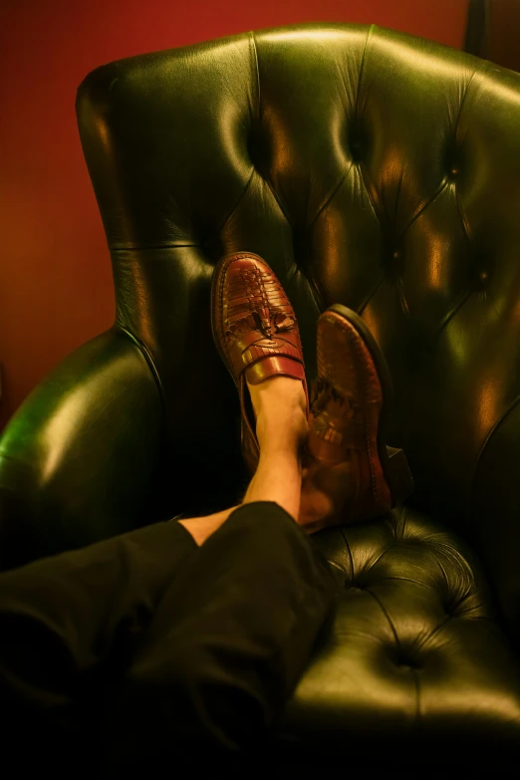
Question: More than 0.042 meters wide: is that true of the brown leather loafer seen at (x=352, y=423)?
Answer: yes

Question: What is the true length of the brown leather loafer seen at (x=352, y=423), not its size in pixels, in m? Roughly is fine.
Answer: roughly 0.3 meters

